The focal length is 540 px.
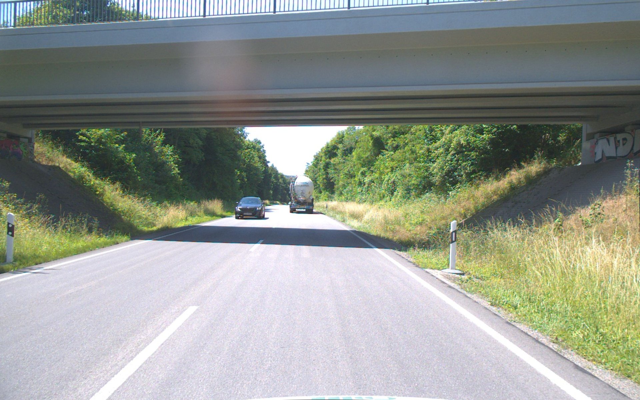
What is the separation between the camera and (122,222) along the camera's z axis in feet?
94.6

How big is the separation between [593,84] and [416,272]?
9.85 metres

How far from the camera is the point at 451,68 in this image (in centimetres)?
1799

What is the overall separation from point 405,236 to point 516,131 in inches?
303

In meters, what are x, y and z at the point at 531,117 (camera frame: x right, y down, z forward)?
(9.05, -3.29, 23.58)

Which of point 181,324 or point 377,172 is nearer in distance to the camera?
point 181,324

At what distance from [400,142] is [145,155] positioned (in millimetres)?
22161

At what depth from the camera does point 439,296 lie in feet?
28.0

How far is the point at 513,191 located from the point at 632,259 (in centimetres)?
1565

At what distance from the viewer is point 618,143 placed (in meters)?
21.5

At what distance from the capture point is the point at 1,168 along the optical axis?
2344 cm

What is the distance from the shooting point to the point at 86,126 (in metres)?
28.1

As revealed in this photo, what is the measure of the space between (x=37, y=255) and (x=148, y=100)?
894 cm

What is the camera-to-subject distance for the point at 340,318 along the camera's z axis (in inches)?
272

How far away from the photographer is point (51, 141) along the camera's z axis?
33152 millimetres

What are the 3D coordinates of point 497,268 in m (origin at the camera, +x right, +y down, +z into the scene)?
(3.96, 1.57, 12.40)

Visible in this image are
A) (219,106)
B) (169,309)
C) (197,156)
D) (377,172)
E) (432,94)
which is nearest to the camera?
(169,309)

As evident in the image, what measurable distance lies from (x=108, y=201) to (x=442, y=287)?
82.5ft

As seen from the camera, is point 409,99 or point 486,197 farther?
point 486,197

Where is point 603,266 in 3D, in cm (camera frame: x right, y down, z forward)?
(461, 110, 892)

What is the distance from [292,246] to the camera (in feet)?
55.7

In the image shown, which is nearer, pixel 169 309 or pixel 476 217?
pixel 169 309

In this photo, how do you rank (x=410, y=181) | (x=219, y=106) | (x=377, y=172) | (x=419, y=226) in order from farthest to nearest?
1. (x=377, y=172)
2. (x=410, y=181)
3. (x=419, y=226)
4. (x=219, y=106)
